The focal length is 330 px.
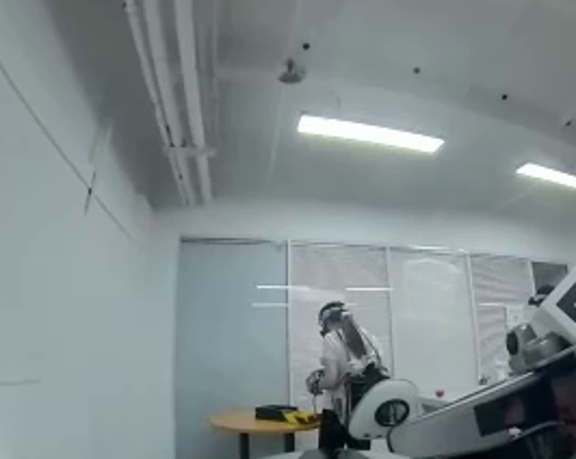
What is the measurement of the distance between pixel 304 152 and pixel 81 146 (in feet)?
8.05

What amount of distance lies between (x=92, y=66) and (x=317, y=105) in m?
2.01

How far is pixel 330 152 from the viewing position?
3786 millimetres

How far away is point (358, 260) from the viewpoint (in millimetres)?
3461

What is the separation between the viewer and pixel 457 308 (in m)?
3.42

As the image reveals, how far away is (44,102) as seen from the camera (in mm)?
1372

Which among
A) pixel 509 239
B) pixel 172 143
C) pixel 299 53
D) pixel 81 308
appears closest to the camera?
pixel 81 308

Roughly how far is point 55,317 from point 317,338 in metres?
2.29

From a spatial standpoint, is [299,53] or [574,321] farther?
[299,53]

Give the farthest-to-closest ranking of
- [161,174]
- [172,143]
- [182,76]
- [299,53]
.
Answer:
[161,174] → [299,53] → [172,143] → [182,76]

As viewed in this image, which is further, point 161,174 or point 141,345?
point 161,174

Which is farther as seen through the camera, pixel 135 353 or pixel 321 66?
pixel 321 66

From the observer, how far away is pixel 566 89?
2.81 m

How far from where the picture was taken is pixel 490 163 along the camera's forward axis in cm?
379.8

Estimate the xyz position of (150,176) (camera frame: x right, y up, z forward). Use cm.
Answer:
(-135.8, 54.8, 321.7)

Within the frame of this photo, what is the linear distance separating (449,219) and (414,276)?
3.092ft

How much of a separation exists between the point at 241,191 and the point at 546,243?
4326 mm

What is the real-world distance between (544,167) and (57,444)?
4292 millimetres

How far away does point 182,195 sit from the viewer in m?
3.25

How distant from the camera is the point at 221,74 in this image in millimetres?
2844

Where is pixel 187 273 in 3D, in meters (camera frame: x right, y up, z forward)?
(-0.986, -0.413, 3.143)

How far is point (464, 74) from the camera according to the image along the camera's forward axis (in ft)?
9.73

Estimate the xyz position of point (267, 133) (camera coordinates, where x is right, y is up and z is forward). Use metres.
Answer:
(-0.237, 1.083, 3.708)
